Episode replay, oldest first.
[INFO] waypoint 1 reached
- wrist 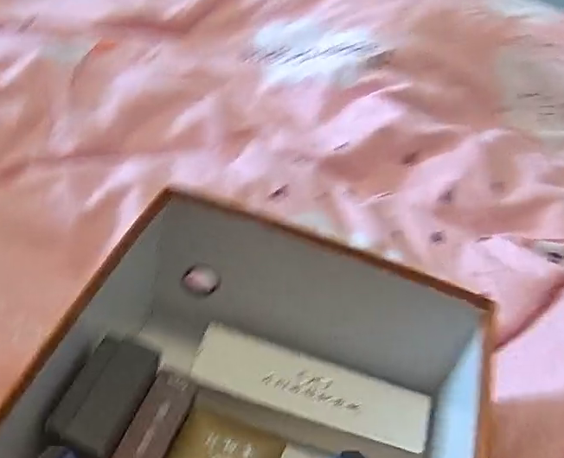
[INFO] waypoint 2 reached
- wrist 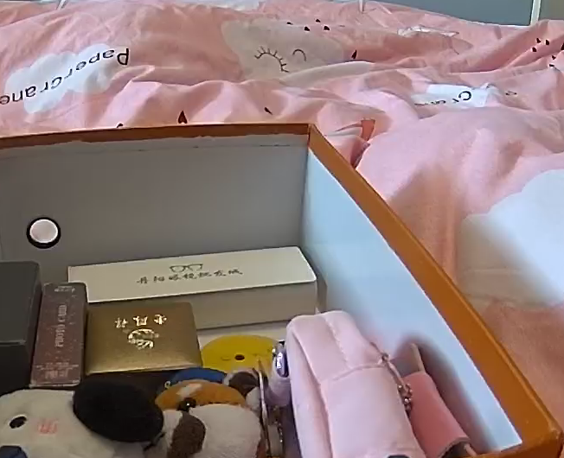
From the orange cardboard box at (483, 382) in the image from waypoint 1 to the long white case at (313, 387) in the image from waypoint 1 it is 0.118 meters.
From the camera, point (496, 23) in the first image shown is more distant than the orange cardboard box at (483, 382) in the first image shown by 0.504 meters.
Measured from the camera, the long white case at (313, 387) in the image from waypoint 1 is 0.409 meters away.
